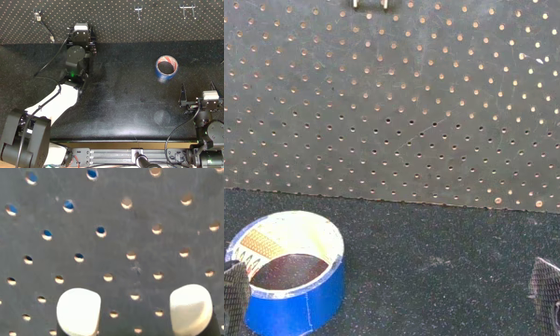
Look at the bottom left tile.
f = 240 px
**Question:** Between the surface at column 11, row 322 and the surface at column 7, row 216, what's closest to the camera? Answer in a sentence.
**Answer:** The surface at column 7, row 216 is the nearer one.

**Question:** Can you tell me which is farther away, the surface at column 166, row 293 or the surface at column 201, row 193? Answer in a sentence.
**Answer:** The surface at column 166, row 293 is the more distant one.

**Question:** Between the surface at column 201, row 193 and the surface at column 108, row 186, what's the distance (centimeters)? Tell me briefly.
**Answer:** Around 3.9 cm, point to point.

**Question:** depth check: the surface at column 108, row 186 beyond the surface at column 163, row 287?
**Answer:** No.

